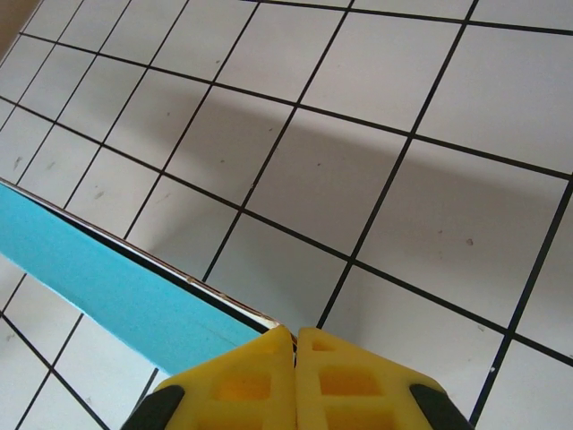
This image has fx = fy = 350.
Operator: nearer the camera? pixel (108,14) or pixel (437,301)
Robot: pixel (437,301)
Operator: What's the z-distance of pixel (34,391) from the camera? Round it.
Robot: about 31 centimetres
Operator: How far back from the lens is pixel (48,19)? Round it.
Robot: about 51 centimetres
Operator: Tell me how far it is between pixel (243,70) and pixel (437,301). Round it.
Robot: about 26 centimetres
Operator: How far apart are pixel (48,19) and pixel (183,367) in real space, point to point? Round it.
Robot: about 61 centimetres
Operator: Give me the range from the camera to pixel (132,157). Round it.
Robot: about 36 centimetres
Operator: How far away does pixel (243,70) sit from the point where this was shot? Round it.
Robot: about 33 centimetres
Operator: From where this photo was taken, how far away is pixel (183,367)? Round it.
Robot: about 11 centimetres
